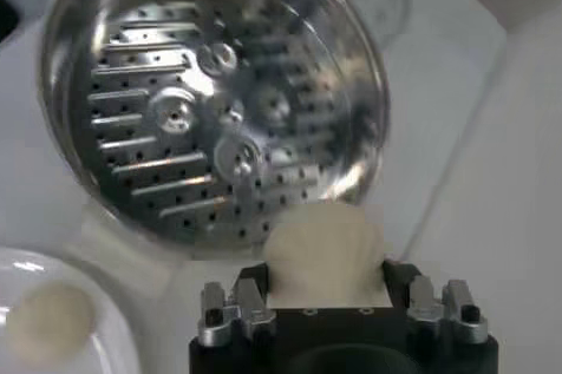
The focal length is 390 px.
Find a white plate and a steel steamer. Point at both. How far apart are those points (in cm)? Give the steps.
White plate: pixel (109, 349), depth ≈ 43.5 cm
Steel steamer: pixel (215, 100), depth ≈ 39.4 cm
Offset across the image ≈ 30.1 cm
Depth offset = 43.5 − 39.4 = 4.1 cm
Total distance = √(offset across the image² + depth offset²) = √(30.1² + 4.1²) = 30.4 cm
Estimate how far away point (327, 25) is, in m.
0.421
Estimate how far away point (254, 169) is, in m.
0.399
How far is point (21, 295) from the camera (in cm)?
41.6
